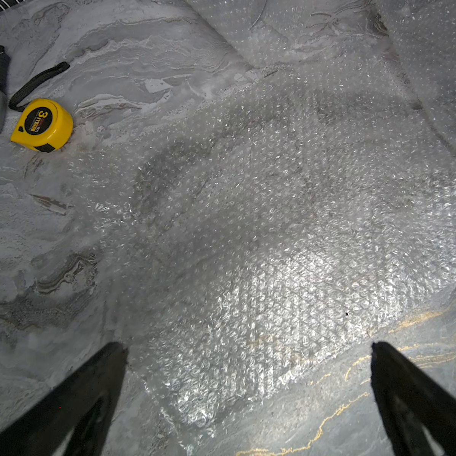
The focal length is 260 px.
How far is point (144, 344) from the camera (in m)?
0.26
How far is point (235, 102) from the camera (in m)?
0.33
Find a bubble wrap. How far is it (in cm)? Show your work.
Position in the image: (292, 216)
Endpoints: (116, 306), (432, 131)
Size in pixels = sqrt((432 - 116)**2 + (306 - 131)**2) = 361 px
True size ~ 41.3 cm
Depth = focal length * true size / size in pixels = 260 * 41.3 / 361 = 29.7 cm
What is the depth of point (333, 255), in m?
0.28
